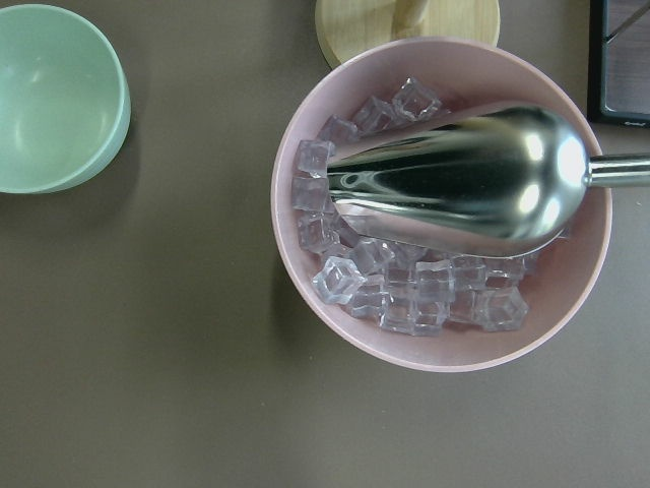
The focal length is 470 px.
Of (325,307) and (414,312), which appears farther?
(414,312)

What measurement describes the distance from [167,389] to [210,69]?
0.832 ft

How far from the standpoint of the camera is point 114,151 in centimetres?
33.8

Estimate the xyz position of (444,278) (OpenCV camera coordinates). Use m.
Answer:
(0.077, 0.023, 0.307)

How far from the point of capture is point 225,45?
385mm

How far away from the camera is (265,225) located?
0.367m

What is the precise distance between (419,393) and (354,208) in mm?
159

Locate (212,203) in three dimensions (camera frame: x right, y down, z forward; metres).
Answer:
(-0.089, -0.030, 0.368)

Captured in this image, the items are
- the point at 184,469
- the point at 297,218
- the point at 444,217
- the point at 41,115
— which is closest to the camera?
the point at 444,217

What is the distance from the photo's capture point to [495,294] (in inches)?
11.93

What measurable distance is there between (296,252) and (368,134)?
0.090 metres

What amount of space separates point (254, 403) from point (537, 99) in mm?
285

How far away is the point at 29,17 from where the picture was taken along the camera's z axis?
335 mm

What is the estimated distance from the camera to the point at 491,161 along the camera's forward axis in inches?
10.28

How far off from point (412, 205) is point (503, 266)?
79 mm

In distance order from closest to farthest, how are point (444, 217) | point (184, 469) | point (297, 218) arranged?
point (444, 217) < point (297, 218) < point (184, 469)

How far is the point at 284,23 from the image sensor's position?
388 millimetres

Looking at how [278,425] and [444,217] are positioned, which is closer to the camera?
[444,217]

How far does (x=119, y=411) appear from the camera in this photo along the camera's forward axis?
0.349 metres

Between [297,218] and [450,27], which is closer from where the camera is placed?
[297,218]

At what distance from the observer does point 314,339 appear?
14.07 inches

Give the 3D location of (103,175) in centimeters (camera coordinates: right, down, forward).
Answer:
(-17.6, -5.3, 37.0)

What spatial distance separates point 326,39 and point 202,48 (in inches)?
4.07
